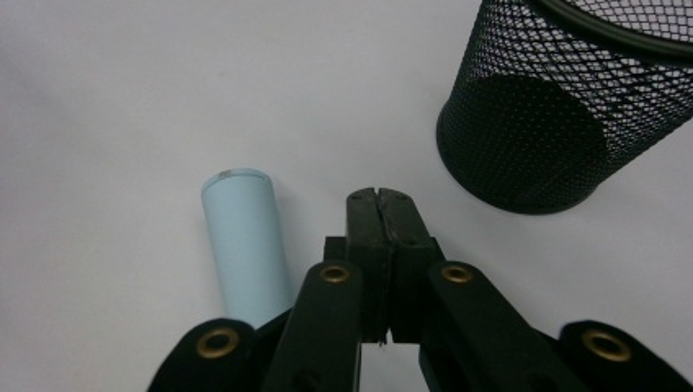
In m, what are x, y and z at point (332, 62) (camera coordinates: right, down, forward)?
(-0.008, -0.079, 0.212)

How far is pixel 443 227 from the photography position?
16.4 cm

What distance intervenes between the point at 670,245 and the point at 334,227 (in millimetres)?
150

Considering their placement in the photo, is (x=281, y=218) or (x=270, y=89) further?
(x=270, y=89)

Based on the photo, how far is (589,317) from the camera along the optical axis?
5.72 inches

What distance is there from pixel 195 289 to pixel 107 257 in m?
0.047

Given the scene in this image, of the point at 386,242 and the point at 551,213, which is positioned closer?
the point at 386,242

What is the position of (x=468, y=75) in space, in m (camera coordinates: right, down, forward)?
(0.047, -0.046, 0.137)

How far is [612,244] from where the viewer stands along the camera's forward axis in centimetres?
15.8

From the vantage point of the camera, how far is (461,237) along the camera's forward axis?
162 mm

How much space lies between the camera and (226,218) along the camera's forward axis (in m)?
0.140

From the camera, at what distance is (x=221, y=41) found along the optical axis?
0.223 meters

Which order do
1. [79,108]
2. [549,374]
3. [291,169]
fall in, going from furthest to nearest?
1. [79,108]
2. [291,169]
3. [549,374]

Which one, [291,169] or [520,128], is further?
[291,169]

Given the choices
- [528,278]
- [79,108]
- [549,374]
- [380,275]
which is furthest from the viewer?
[79,108]

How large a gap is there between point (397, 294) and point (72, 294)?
0.156m

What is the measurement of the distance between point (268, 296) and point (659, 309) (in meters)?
0.159

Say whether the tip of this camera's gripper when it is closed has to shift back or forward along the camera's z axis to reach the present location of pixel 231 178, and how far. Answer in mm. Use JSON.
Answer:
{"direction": "forward", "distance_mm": 32}

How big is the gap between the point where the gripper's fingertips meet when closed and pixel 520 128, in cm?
6.0

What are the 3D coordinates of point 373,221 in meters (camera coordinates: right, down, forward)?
(0.007, 0.006, 0.085)

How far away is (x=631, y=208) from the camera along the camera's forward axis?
165 millimetres

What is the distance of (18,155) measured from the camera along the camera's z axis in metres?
0.189

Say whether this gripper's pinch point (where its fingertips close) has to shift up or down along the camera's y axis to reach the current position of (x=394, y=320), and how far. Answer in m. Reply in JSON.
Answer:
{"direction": "down", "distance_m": 0.021}

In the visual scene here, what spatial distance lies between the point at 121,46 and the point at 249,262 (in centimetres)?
18.2

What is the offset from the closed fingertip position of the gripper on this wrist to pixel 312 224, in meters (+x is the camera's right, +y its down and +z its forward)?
(-0.024, 0.007, 0.054)

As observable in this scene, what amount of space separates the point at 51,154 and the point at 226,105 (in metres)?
0.096

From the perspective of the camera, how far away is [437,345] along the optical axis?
6.8 centimetres
